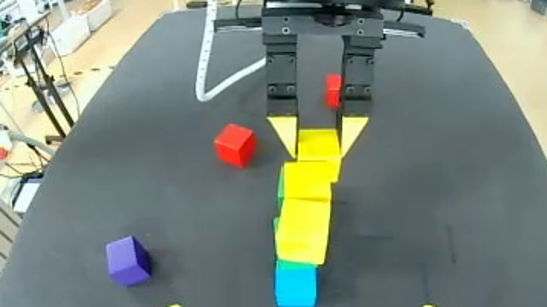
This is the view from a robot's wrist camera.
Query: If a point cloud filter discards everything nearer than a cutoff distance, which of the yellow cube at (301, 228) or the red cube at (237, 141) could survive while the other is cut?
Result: the red cube
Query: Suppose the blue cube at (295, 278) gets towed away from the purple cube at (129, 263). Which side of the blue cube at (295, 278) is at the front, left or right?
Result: right
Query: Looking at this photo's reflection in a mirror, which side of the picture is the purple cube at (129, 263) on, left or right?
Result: right
